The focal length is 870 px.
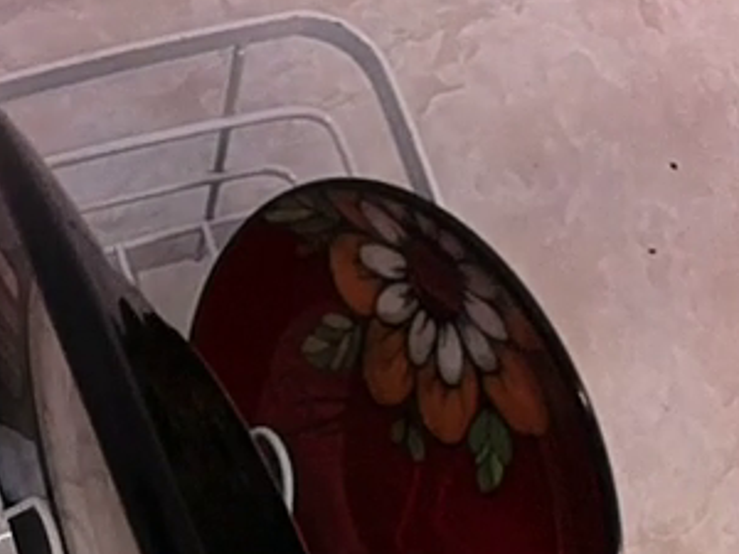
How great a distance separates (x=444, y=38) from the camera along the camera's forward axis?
37.0cm

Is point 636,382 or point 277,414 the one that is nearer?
point 277,414

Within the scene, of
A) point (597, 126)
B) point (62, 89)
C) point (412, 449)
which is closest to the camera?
point (412, 449)

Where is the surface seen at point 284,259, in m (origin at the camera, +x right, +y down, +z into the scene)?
(-0.021, -0.004, 0.221)

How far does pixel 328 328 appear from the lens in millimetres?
217

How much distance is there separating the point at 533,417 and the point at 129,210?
0.19m

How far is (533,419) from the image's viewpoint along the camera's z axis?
0.559 feet

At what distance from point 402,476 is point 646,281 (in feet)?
0.65

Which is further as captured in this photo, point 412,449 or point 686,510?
point 686,510

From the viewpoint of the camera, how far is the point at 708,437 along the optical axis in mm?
348

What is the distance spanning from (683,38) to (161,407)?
1.336 feet

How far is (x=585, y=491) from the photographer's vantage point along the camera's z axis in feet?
0.52

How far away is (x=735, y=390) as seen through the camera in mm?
359

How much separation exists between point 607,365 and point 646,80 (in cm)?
14.5

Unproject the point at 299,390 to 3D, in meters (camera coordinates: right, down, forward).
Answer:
(-0.018, 0.029, 0.225)

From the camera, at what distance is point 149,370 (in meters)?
0.08

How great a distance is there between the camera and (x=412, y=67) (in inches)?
14.19

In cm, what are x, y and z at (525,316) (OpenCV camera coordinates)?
(3.1, 0.7, 17.2)

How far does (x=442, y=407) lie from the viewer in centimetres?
19.4

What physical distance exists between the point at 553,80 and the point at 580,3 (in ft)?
0.17

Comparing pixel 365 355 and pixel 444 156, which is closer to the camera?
pixel 365 355

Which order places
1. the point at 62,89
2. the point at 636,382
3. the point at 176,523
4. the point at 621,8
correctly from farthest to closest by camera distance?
the point at 621,8 → the point at 636,382 → the point at 62,89 → the point at 176,523

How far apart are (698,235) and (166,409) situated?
13.65 inches
